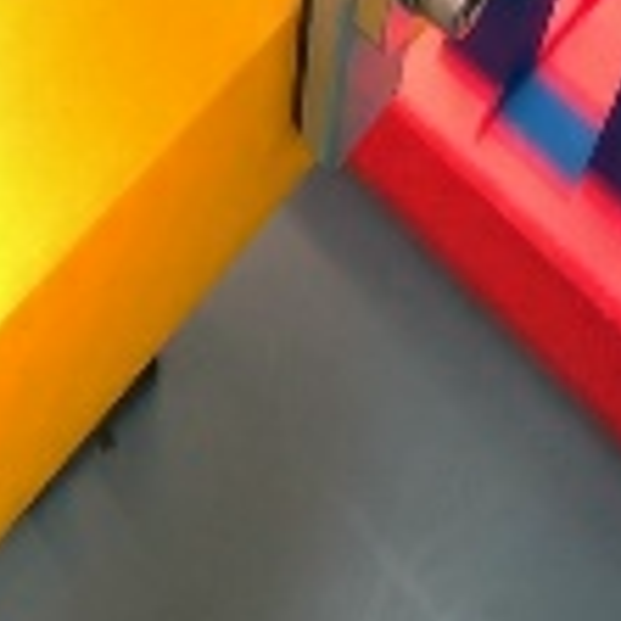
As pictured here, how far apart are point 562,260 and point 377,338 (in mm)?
81

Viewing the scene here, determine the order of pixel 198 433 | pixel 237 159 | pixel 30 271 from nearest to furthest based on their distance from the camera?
pixel 30 271
pixel 237 159
pixel 198 433

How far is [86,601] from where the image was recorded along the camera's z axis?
329mm

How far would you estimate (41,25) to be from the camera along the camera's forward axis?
125 millimetres

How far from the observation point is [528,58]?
374 mm

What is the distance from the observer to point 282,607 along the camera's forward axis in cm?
33.8

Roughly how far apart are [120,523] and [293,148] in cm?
21.5

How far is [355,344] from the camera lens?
38.2 centimetres

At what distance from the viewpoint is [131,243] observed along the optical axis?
12.4cm

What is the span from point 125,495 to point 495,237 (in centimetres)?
16.8

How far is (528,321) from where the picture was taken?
0.38m

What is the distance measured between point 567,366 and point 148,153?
0.29 meters

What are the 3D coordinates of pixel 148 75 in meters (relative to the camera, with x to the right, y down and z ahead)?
(-0.024, -0.026, 0.124)

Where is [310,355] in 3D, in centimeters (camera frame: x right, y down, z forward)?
(-0.1, 1.4, 37.8)

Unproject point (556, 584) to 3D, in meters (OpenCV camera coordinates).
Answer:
(0.091, 0.077, 0.352)

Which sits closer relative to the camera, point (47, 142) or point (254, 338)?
point (47, 142)

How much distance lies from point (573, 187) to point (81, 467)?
21.6 centimetres

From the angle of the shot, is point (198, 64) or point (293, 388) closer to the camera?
point (198, 64)

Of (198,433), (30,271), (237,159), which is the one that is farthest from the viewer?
(198,433)

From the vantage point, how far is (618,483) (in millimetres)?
371

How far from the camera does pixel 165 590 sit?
335mm

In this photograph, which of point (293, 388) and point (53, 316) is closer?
point (53, 316)

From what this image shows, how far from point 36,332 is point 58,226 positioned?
0.01 metres
